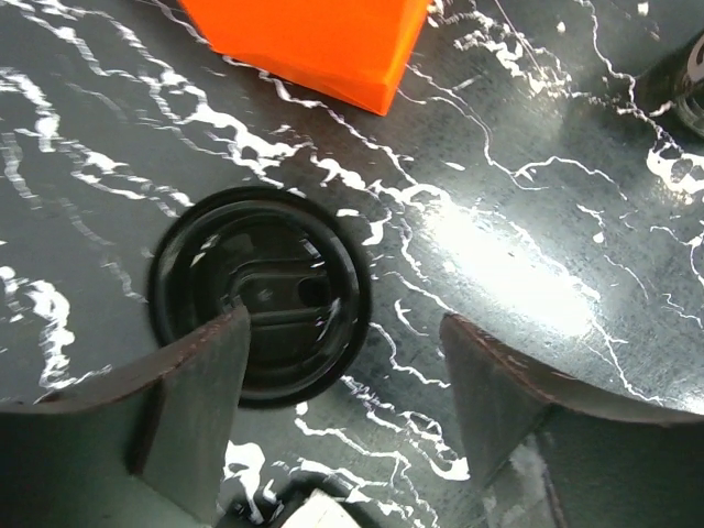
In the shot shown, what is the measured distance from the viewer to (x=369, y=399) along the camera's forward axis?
0.847ft

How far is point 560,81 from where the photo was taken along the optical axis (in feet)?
0.825

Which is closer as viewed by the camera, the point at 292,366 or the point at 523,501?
the point at 523,501

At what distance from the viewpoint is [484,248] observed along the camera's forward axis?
0.255 metres

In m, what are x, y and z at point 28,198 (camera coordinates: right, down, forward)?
(-0.198, -0.042, 0.258)

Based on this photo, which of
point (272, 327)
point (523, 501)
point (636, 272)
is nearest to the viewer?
point (523, 501)

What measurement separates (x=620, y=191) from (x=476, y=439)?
209mm

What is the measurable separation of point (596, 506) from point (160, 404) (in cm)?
7.5

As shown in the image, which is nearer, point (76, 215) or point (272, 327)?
point (272, 327)

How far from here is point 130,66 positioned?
0.838 feet

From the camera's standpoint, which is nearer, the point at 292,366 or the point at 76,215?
the point at 292,366

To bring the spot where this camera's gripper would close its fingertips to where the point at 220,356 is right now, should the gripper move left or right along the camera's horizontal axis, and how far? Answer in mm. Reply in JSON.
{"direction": "left", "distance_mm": 34}

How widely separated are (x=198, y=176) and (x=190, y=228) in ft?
0.335

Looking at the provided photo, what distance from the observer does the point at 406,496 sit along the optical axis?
259mm

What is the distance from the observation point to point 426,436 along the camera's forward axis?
10.17 inches

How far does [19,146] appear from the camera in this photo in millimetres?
258

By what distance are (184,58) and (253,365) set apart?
7.51 inches

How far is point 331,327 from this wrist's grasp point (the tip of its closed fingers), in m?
0.032

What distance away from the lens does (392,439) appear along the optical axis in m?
0.259

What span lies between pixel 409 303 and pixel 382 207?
0.059 meters

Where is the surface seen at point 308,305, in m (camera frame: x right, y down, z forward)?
(-0.019, 0.016, 0.184)

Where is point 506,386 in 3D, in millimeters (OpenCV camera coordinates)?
(33, 26, 93)

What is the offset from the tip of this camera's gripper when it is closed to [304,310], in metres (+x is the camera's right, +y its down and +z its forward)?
(-0.019, -0.001, 0.034)

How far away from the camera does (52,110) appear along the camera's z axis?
257 mm

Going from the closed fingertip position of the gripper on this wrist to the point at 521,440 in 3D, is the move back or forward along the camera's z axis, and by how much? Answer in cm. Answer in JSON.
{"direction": "back", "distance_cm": 6.4}

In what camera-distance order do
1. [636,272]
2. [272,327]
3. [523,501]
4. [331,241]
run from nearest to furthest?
[523,501] < [331,241] < [272,327] < [636,272]

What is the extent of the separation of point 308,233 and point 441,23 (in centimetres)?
16.7
